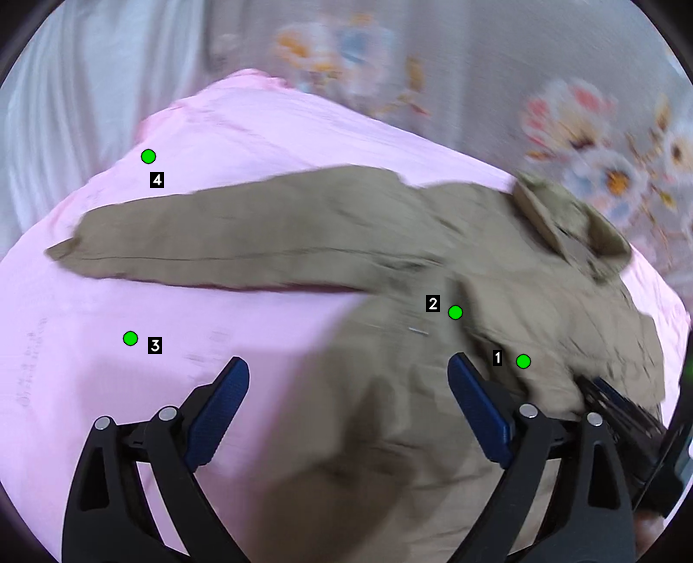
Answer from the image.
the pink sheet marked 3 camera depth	15 cm
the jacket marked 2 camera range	19 cm
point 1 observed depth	17 cm
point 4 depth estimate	30 cm
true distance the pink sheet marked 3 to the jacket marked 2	25 cm
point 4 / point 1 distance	53 cm
